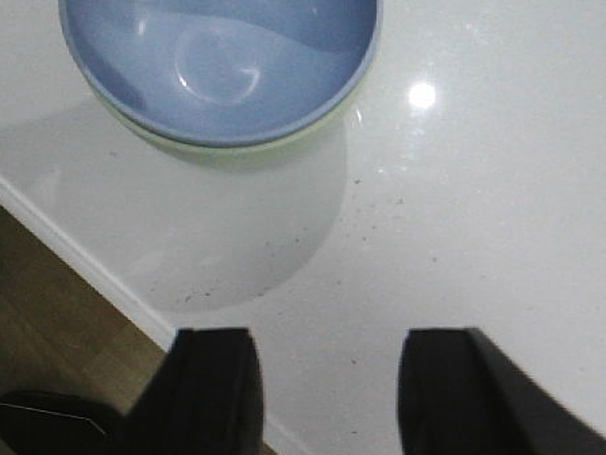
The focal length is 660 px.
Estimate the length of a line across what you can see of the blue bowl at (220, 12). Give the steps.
True size ≈ 13.2 cm
Opposite edges: (61, 19), (378, 19)
Size in the image = 378 - 61 = 317 px
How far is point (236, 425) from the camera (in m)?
0.09
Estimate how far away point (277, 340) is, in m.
0.30
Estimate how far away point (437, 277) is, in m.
0.31
